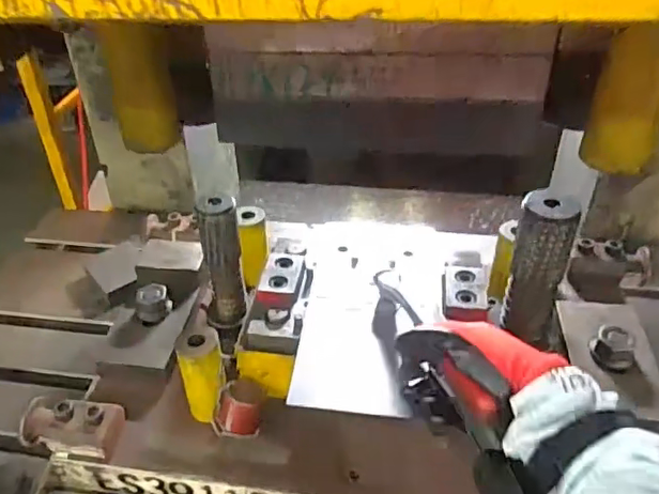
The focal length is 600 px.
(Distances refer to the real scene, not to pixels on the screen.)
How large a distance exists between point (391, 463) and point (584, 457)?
267 mm

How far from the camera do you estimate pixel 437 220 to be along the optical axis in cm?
143.6

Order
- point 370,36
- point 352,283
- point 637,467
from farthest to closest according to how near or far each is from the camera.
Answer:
1. point 352,283
2. point 370,36
3. point 637,467

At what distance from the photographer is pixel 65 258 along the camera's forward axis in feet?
3.707

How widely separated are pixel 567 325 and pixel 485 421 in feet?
0.980

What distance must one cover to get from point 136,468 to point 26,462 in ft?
0.351

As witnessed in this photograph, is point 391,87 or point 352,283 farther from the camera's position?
point 352,283

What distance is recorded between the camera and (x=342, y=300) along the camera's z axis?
59.6 cm

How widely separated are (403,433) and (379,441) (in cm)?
2.5

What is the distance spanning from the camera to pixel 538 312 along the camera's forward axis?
0.564 meters

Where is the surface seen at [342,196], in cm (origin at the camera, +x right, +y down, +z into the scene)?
(3.3, -12.8, 151.9)

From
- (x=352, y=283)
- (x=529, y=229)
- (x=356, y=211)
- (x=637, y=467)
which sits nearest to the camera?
(x=637, y=467)

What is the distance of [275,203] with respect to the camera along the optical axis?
5.053 ft

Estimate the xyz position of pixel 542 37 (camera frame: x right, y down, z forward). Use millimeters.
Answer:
(125, -123, 364)

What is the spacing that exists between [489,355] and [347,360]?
0.548 ft

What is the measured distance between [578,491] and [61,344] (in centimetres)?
68.8

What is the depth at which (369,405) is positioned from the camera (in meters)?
0.511

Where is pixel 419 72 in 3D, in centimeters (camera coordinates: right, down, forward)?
(5.7, -11.1, 38.7)

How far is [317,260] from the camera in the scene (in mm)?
644

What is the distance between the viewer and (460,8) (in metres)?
0.147

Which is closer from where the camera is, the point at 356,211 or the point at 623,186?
the point at 623,186

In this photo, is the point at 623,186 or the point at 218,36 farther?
the point at 623,186

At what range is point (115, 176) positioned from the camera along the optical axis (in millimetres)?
1073
